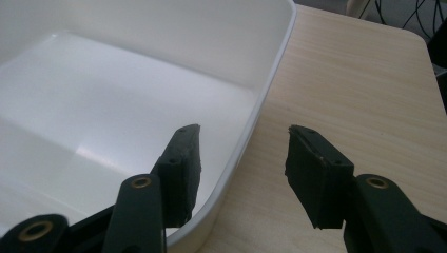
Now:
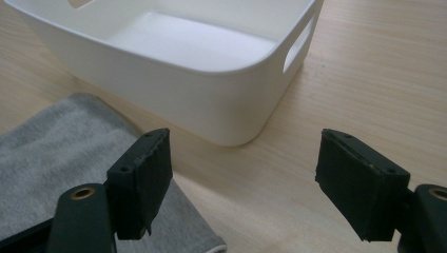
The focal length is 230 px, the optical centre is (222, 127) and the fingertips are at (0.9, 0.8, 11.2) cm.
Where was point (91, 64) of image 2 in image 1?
out of view
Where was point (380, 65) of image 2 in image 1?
[347, 107]
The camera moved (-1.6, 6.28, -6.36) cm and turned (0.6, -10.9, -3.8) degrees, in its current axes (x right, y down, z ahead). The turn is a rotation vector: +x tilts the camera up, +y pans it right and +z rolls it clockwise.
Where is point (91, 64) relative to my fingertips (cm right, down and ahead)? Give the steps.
In image 1: out of view, so can't triangulate
Depth by eye ≈ 20.3 cm
Right of the camera = (x − centre x) × depth ÷ focal length = (91 − 222) × 20.3 ÷ 230 = -11.6 cm
Down from the camera = (y − centre y) × depth ÷ focal length = (64 − 127) × 20.3 ÷ 230 = -5.6 cm
Offset = (right, down, depth) − fingertips = (-11.6, -5.6, 20.3) − (0.9, 0.8, 11.2) = (-12.5, -6.4, 9.1) cm
If I closed now, would that point be between the fingertips? no
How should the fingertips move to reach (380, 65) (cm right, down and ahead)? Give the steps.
In image 1: (347, 107)
Lens distortion: small
With the camera's turn undone = (347, 107) rotated by (-0.6, 10.9, 3.8) degrees = (412, 118)
Shift in y = 118 − 65 = 53 px
Pixels from centre = 118 − 127 = -9 px
Depth = (focal length × move down − pixels from centre × move ahead) ÷ shift = (230 × 6.28 − (-9) × (-6.36)) ÷ 53 = (1444.4 − 57.24) ÷ 53 = 1387.16 ÷ 53 = 26.2 cm
Right of the camera = (x − centre x) × depth ÷ focal length = (380 − 222) × 26.2 ÷ 230 = 18.0 cm
Down from the camera = (y − centre y) × depth ÷ focal length = (65 − 127) × 26.2 ÷ 230 = -7.1 cm
Offset = (right, down, depth) − fingertips = (18.0, -7.1, 26.2) − (0.9, 0.8, 11.2) = (17.1, -7.9, 15.0) cm
If I closed now, would that point be between the fingertips? no
